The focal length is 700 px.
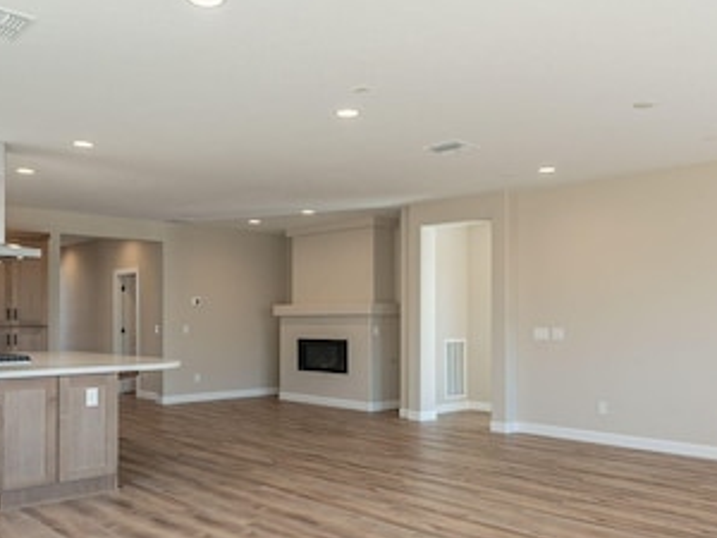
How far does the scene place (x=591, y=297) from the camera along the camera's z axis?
23.4ft

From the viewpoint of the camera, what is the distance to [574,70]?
3.98 m

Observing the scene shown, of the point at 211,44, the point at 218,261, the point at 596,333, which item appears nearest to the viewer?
the point at 211,44

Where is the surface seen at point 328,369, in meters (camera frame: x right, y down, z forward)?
(-0.45, 1.46, 9.98)

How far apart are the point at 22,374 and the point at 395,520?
2.55 meters

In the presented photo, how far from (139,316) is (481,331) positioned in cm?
512

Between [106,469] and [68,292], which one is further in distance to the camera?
[68,292]

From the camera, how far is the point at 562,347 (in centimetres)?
731

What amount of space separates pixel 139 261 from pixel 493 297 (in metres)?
5.67

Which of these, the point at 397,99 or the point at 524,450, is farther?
the point at 524,450

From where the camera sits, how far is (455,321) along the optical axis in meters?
9.45

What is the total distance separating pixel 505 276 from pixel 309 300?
3.71 metres

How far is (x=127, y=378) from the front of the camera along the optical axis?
11.6m

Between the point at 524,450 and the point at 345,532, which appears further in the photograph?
the point at 524,450

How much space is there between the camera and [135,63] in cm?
375

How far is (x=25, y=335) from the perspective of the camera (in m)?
7.69

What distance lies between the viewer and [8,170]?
6.52 meters

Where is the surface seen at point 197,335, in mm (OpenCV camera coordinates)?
(-2404, 1008, 10242)

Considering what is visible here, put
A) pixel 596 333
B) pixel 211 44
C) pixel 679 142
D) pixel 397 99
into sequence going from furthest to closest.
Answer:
pixel 596 333
pixel 679 142
pixel 397 99
pixel 211 44

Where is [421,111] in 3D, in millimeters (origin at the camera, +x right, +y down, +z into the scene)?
(406, -1027, 4714)

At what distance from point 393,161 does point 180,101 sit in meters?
2.28

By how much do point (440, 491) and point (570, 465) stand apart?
151cm

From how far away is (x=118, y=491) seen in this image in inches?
192
